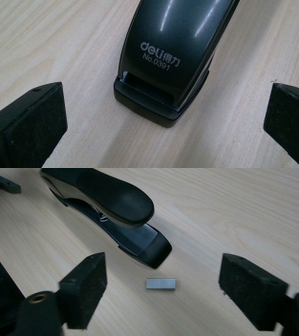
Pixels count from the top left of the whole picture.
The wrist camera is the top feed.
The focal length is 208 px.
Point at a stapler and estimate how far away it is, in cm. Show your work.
Pixel: (178, 37)
Edge pixels: (132, 20), (213, 54)
Size in pixels = √((213 − 132)² + (54 − 20)²) = 88 px
Actual size ≈ 4.3 cm
Distance = focal length × actual size / size in pixels = 208 × 4.3 / 88 = 10.2 cm
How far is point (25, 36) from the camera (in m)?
0.16
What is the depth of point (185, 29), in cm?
9.7
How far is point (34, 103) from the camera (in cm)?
7.1
